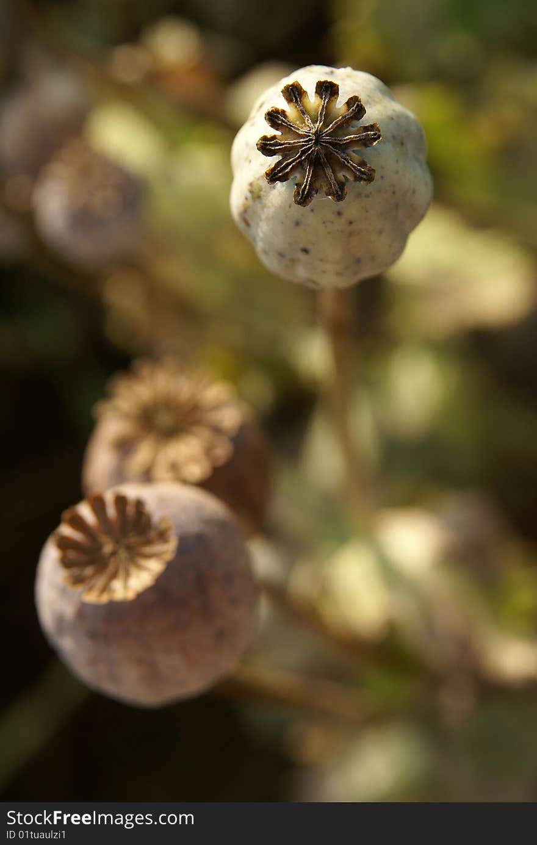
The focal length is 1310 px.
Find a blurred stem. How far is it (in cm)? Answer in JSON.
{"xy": [342, 395], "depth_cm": 30.9}
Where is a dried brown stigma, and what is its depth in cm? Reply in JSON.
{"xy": [172, 421], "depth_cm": 27.7}
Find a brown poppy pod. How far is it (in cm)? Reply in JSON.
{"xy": [147, 592], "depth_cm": 23.4}
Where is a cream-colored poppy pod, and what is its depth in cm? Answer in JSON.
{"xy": [329, 177], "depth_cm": 19.9}
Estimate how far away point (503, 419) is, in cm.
43.5
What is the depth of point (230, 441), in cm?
27.9
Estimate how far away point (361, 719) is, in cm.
38.3
